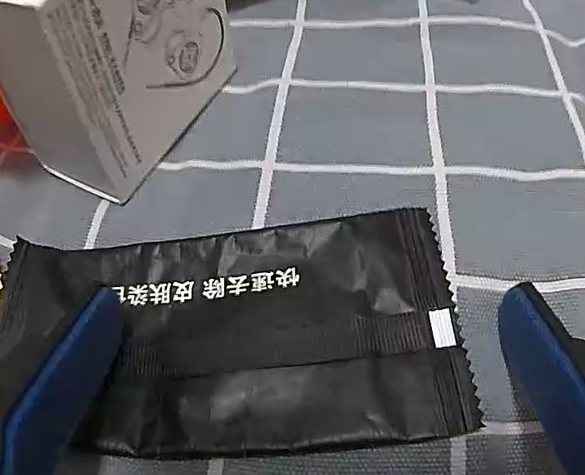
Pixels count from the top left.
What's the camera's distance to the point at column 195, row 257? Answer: 0.124 m from the camera.
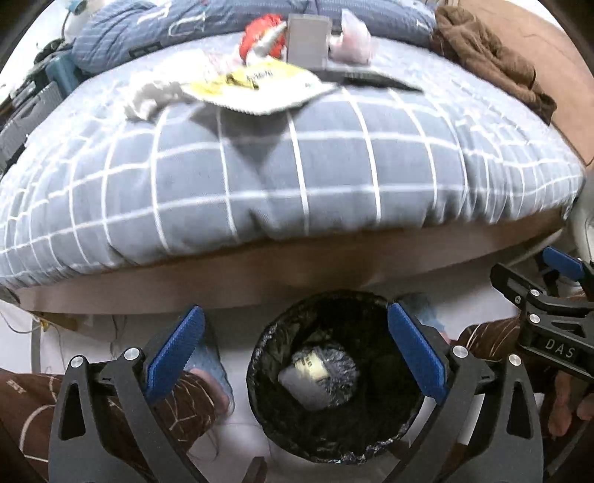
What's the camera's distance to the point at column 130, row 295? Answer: 0.254 m from the camera.
